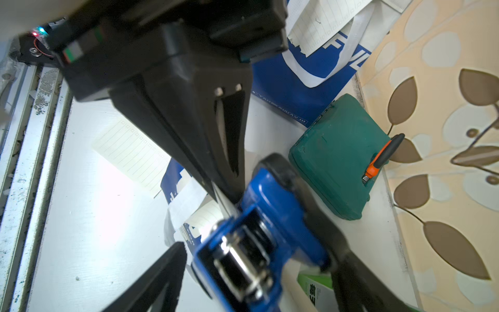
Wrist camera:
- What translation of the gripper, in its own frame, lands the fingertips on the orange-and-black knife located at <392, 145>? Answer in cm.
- Move 29.9 centimeters right, 7.0 centimeters down and 28.7 centimeters forward.
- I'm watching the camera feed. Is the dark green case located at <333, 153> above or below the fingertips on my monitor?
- The dark green case located at <333, 153> appears above the fingertips in the photo.
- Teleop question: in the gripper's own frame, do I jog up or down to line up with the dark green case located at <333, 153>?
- To aim directly at the dark green case located at <333, 153>, the end effector must shift, in its own frame, down.
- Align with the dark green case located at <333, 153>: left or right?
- I'm going with right.
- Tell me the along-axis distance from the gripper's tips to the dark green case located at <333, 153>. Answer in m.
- Around 0.285 meters to go.
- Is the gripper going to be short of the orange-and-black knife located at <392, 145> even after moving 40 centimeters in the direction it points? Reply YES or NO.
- NO
